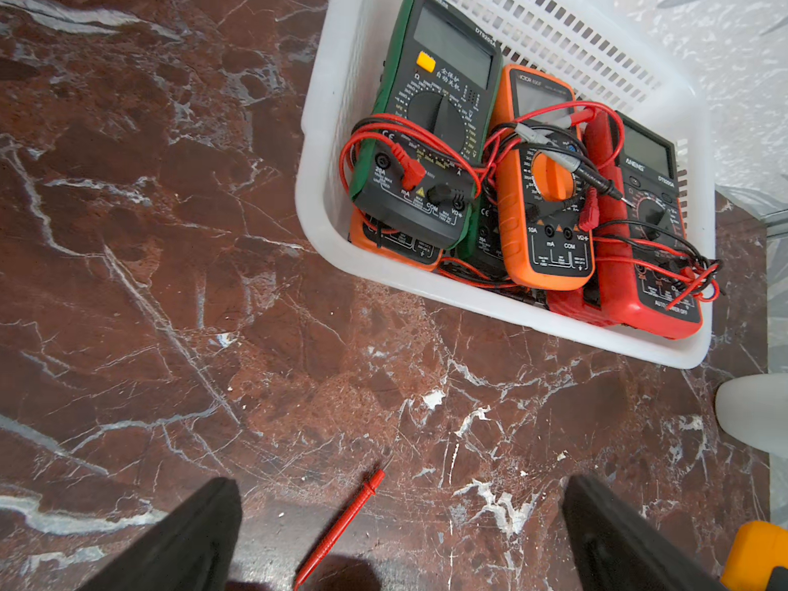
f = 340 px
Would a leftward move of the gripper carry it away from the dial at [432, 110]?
yes
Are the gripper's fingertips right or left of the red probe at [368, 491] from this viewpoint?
right
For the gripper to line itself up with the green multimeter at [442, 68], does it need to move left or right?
right
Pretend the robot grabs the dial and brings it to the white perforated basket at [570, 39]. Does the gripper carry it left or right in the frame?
right
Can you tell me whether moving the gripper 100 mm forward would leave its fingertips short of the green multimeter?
yes
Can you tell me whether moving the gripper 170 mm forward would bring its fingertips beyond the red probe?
yes
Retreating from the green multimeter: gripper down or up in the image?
down
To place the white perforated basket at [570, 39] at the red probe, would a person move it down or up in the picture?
down
